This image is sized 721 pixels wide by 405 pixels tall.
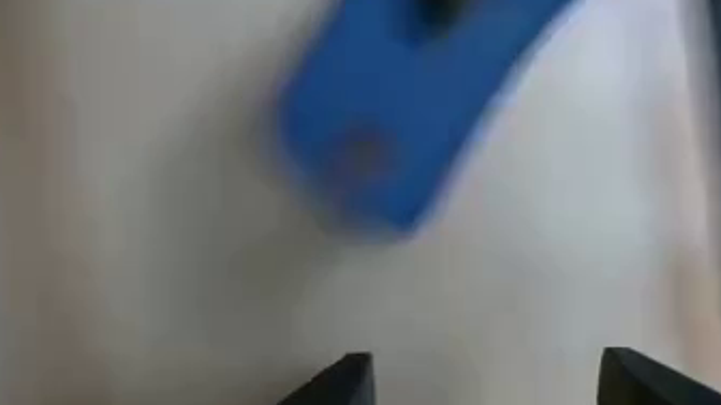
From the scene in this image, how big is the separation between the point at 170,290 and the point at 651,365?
0.068 metres

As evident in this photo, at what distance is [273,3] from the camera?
4.34 inches

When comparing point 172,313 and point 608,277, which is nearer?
point 172,313

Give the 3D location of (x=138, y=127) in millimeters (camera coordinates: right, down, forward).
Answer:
(-30, -10, 100)

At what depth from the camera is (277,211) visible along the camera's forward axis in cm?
10.5

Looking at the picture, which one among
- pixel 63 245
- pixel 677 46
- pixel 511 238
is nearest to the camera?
pixel 63 245

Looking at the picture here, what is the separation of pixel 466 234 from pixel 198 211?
44 millimetres

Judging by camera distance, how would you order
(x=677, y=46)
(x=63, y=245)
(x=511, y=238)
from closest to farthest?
1. (x=63, y=245)
2. (x=511, y=238)
3. (x=677, y=46)

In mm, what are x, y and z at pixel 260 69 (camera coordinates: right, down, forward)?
(-15, -20, 108)

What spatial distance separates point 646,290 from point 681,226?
0.017 m

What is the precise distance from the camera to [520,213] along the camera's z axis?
12.1 cm

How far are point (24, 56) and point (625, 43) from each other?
105mm

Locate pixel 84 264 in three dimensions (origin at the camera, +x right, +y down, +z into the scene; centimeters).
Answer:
(-3.6, 0.8, 9.4)

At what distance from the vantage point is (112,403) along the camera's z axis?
0.093 metres

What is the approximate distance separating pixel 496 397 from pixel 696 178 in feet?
0.214

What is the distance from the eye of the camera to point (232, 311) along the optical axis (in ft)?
0.329

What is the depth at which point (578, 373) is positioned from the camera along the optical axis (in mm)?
121

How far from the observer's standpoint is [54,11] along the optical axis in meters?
0.098

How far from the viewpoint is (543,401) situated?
11.7 centimetres

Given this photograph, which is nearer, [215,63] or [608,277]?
[215,63]

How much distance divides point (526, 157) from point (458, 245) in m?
0.022

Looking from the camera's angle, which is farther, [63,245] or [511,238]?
[511,238]

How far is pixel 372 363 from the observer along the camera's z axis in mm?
100
